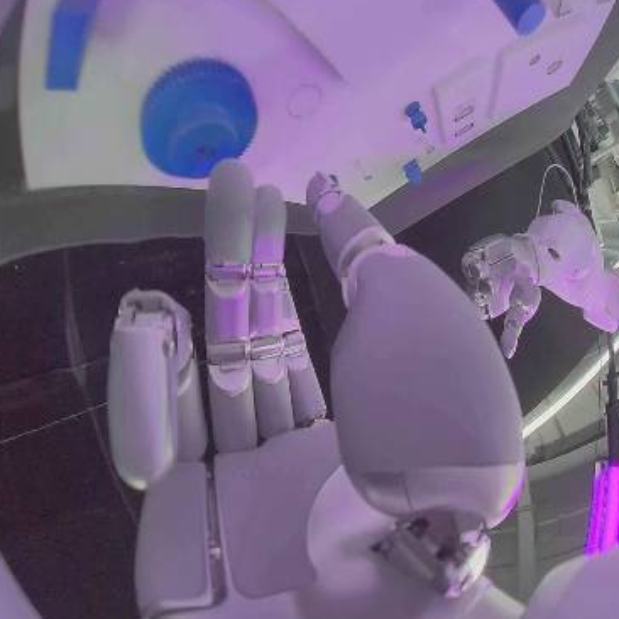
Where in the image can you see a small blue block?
(73, 32)

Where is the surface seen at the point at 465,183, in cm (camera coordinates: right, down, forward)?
(39.4, -25.4, 45.3)

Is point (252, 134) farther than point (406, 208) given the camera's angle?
No

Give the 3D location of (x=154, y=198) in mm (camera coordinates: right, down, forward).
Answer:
(-115, -63, 139)

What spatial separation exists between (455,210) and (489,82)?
603 millimetres

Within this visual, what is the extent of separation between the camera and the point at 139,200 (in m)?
0.130

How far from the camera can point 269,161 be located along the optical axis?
0.158 metres

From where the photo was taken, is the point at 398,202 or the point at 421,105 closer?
the point at 421,105

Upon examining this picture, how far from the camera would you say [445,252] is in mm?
684

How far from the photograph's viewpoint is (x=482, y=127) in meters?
0.197

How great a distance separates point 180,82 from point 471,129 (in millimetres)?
282

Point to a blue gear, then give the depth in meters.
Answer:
[198, 115], 0.079 meters

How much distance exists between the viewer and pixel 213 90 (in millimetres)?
76

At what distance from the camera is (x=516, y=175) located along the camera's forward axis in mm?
458

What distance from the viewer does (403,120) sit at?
16.3 cm

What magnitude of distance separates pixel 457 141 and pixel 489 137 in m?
0.101

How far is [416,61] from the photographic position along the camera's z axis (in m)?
0.103

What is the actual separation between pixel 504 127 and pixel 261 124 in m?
0.353

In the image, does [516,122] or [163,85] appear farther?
[516,122]
